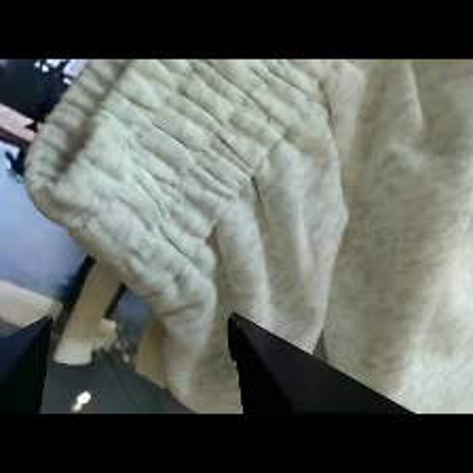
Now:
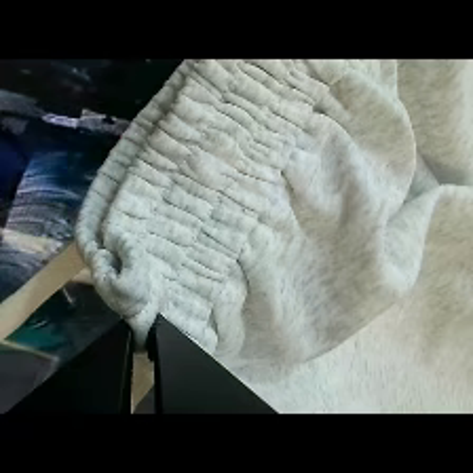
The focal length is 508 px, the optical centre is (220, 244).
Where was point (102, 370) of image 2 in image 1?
on the gripper
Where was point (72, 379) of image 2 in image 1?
on the gripper
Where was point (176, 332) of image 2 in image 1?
on the gripper
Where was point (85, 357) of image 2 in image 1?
on the gripper
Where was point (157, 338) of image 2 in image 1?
on the gripper
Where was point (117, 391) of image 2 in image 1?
on the gripper
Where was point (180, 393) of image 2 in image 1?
on the gripper
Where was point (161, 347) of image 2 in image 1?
on the gripper
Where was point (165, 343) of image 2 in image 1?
on the gripper
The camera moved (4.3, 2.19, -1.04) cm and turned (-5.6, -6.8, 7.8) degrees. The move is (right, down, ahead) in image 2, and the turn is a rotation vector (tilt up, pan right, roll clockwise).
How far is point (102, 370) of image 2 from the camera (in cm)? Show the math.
In image 1: it moves with the camera, so can't triangulate
Depth ≈ 11.8 cm
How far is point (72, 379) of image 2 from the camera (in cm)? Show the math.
In image 1: it moves with the camera, so can't triangulate
Depth ≈ 11.3 cm
